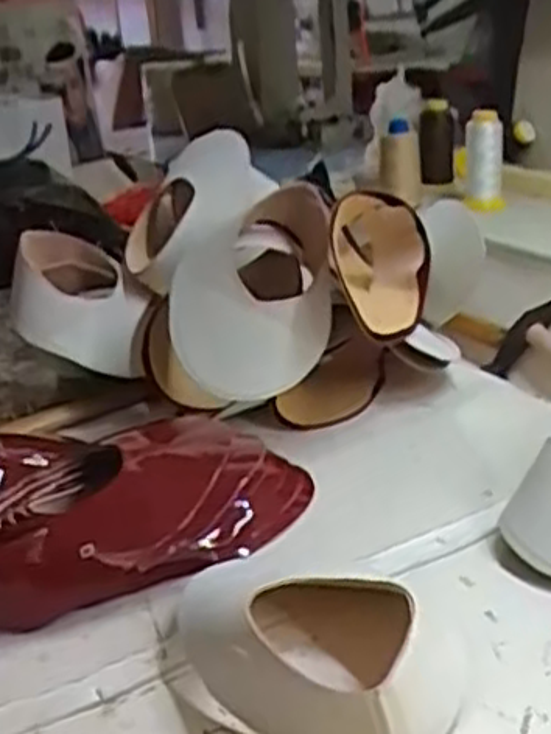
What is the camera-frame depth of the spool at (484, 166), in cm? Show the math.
Edge pixels: (484, 108), (484, 211)
Physical size parallel to the image plane ≈ 13.6 cm
Size in pixels = 211 - 108 = 103 px
Focal length ≈ 980 px
Distance from the camera = focal length * physical size / size in pixels = 980 * 13.6 / 103 = 129.4 cm
